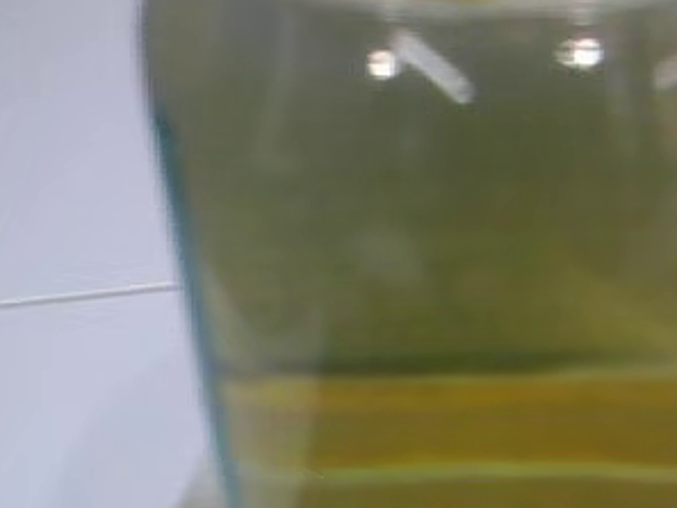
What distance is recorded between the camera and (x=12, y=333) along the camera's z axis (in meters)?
0.382

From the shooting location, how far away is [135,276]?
1.318 feet

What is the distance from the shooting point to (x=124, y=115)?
1.736 feet

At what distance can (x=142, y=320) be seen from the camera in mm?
376

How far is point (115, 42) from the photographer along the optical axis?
617 millimetres

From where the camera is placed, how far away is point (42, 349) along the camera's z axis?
371mm

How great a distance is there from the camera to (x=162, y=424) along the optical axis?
0.325 metres

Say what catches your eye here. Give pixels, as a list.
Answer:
- bottle [532, 459]

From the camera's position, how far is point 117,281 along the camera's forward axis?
0.400 meters
